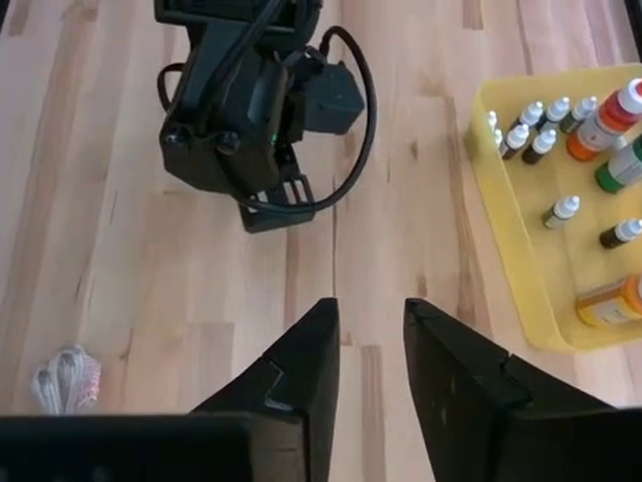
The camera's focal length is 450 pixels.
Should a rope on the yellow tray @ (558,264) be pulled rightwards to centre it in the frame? no
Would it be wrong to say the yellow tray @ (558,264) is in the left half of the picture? yes
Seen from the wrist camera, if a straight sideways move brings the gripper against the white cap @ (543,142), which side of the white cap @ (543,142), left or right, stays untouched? right
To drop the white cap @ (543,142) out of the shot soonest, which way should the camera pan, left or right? left
